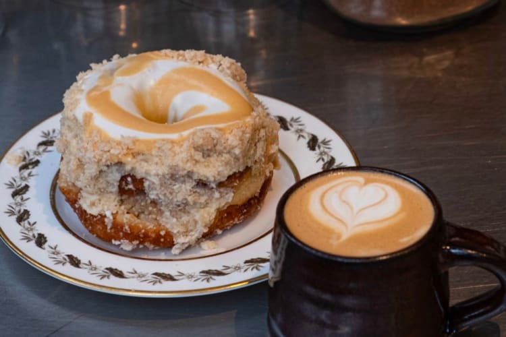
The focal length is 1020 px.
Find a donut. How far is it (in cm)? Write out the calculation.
Location: (163, 149)
Edge pixels: (60, 161), (276, 139)
Apparent size = sqrt((276 - 60)**2 + (161 - 139)**2) = 217 px
Actual size ~ 10.0 cm
Depth = focal length * actual size / apparent size = 1020 * 10.0 / 217 = 47.0 cm
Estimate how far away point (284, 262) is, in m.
0.378
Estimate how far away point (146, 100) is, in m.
0.490
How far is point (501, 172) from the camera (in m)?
0.540
